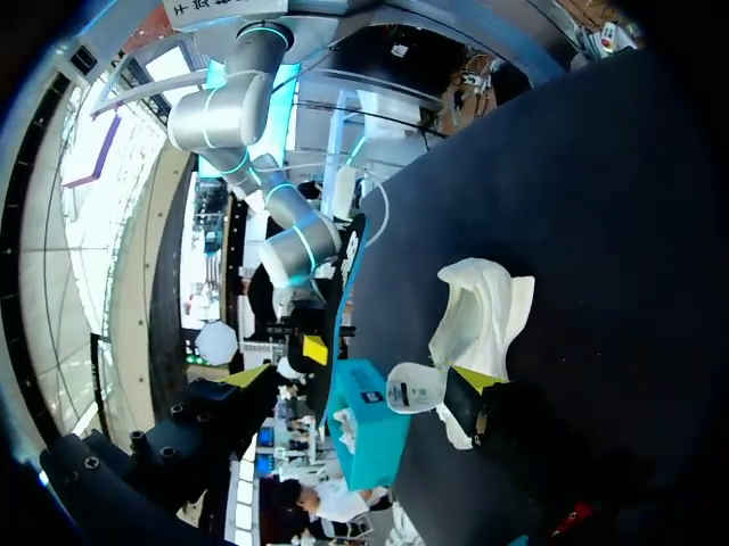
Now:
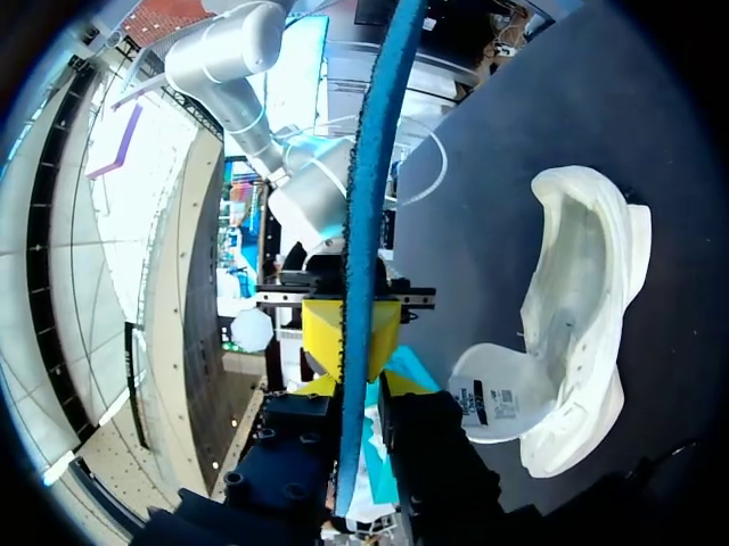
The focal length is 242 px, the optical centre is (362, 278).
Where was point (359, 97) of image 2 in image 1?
[327, 115]
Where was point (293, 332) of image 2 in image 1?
[256, 345]
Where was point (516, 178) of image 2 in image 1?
[449, 234]
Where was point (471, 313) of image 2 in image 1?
[413, 335]
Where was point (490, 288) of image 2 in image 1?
[426, 317]
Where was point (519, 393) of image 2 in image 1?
[431, 390]
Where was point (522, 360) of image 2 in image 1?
[432, 371]
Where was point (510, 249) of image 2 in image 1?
[441, 291]
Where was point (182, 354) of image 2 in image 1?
[148, 367]
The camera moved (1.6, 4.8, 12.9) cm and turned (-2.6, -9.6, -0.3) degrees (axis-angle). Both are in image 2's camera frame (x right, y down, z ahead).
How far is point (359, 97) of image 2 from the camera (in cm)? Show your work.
Match in image 1: (327, 115)
Lens distortion: too large to triangulate
Depth ~ 289.0 cm
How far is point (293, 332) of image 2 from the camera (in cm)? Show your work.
Match in image 1: (256, 345)
Lens distortion: too large to triangulate
Depth ~ 663.7 cm
